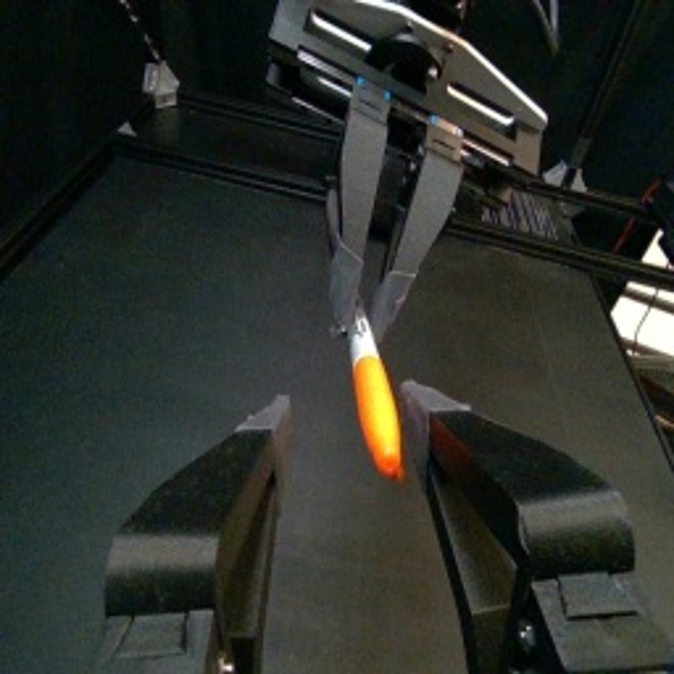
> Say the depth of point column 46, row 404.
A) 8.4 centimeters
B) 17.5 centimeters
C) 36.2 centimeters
C
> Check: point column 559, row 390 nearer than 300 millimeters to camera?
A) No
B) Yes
A
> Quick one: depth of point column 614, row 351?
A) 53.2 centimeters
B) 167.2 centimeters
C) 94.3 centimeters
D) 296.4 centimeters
A
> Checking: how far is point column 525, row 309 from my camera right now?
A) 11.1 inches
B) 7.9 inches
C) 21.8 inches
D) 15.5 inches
C
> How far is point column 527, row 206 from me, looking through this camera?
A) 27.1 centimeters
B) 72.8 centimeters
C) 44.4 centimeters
B
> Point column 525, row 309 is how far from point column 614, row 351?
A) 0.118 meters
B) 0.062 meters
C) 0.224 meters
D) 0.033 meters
A
